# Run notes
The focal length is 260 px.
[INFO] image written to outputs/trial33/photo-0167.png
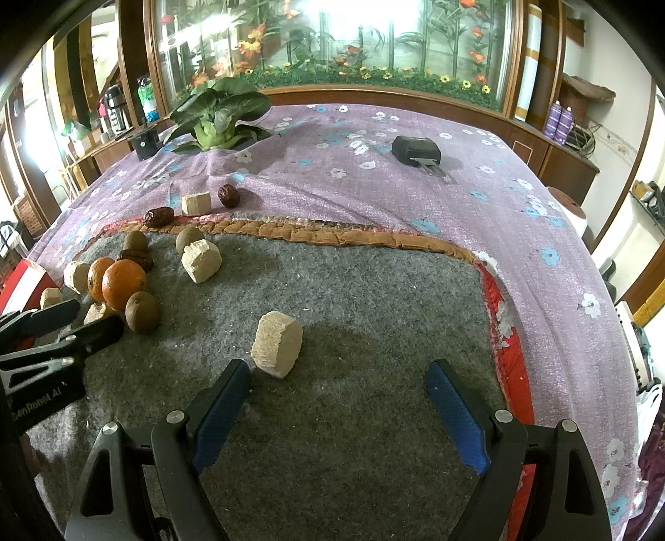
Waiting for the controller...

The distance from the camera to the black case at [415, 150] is twenty-four centimetres.
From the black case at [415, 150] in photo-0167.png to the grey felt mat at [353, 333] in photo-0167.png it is twenty-three centimetres.
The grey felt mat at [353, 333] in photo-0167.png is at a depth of thirteen centimetres.
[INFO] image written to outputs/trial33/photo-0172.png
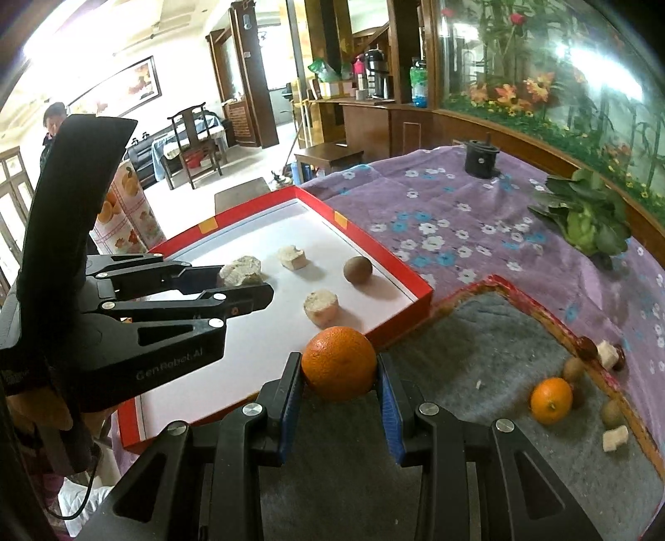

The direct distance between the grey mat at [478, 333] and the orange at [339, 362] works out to fourteen centimetres.
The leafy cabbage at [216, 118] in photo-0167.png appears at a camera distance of twenty-five centimetres.
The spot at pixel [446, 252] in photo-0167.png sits fourteen centimetres from the camera.
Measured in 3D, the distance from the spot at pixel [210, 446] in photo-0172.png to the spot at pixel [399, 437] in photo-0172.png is six centimetres.
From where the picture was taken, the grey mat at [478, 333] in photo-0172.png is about eighteen centimetres away.
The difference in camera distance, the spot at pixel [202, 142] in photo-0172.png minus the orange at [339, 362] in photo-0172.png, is two hundred thirteen centimetres.
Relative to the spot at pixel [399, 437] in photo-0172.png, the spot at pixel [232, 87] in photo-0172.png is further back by two hundred eighty-five centimetres.
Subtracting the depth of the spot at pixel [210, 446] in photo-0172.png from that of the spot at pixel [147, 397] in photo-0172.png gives ten centimetres.
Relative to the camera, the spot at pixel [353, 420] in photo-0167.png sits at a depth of ten centimetres.
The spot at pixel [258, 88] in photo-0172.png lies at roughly two hundred forty-seven centimetres from the camera.
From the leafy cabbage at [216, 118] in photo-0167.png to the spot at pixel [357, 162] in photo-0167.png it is twenty centimetres.
